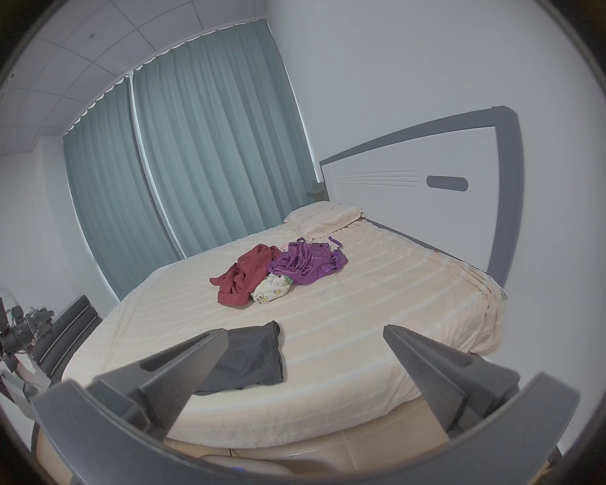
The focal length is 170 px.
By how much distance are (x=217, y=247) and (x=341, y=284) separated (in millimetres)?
1347

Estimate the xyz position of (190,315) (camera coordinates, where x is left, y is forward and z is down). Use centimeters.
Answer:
(48.4, 61.6, 31.1)

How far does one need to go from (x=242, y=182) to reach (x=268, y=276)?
1390mm

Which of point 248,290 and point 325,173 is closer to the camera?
point 248,290

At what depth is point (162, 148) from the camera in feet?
4.502

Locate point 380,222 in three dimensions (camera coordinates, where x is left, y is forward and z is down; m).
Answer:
(-0.419, 0.867, -0.106)

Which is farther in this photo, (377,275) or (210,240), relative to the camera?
(210,240)

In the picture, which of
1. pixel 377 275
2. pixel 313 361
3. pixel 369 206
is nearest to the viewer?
pixel 313 361

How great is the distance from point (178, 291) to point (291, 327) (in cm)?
83.4

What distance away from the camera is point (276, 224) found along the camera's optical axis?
1.931 metres

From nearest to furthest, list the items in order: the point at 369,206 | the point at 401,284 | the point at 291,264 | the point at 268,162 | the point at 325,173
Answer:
the point at 401,284
the point at 291,264
the point at 369,206
the point at 325,173
the point at 268,162

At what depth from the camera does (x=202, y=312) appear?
2.021 feet

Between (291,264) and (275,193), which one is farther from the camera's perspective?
(275,193)

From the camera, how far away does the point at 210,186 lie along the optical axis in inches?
64.33

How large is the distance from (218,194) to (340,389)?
190.2cm

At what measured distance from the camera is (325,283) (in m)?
0.602

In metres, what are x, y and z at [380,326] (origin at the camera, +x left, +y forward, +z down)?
(-0.191, 0.371, 0.206)

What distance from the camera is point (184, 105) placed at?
1.280 metres

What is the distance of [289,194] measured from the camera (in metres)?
1.905

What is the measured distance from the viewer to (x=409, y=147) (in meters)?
0.501

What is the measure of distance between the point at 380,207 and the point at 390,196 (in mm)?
106

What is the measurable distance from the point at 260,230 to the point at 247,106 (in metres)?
1.370

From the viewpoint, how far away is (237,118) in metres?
1.469
